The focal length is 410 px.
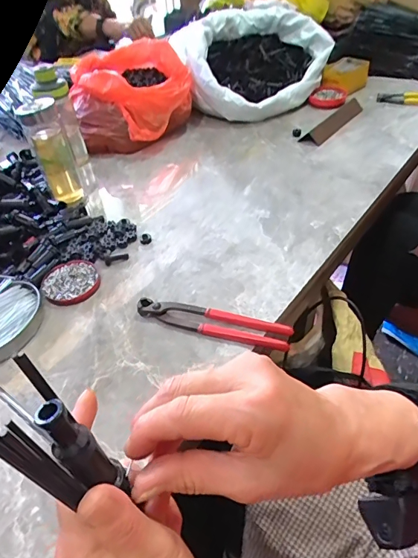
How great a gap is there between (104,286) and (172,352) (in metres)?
0.16

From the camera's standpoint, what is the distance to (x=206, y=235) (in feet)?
2.18

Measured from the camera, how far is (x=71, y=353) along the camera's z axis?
0.52 metres

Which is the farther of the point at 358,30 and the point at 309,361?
the point at 358,30

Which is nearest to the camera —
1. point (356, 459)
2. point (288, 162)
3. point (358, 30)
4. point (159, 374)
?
point (356, 459)

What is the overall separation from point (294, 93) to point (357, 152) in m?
0.24

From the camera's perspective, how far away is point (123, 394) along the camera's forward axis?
1.526 feet

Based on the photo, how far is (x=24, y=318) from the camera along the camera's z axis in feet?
1.77

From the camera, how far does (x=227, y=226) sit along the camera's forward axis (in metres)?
0.68

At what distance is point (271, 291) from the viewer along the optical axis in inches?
22.41

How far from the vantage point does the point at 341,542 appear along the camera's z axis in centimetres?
46.1

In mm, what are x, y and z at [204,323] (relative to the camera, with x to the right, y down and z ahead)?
(-6, 57, 529)

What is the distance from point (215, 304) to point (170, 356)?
0.323 feet

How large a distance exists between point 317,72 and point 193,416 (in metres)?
1.02

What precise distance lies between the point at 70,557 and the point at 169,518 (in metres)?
0.07

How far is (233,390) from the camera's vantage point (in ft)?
0.69

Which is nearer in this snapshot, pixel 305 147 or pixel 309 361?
pixel 309 361

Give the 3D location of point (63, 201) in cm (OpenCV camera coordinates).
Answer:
(-26.2, -13.9, 74.4)

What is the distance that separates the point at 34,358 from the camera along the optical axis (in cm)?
52.6

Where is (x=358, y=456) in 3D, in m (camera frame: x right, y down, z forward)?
(0.085, 0.100, 0.234)

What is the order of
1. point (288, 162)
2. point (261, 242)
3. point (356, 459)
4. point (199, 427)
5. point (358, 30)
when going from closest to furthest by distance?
point (199, 427) → point (356, 459) → point (261, 242) → point (288, 162) → point (358, 30)

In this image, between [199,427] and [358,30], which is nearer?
[199,427]

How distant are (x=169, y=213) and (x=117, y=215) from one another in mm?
386
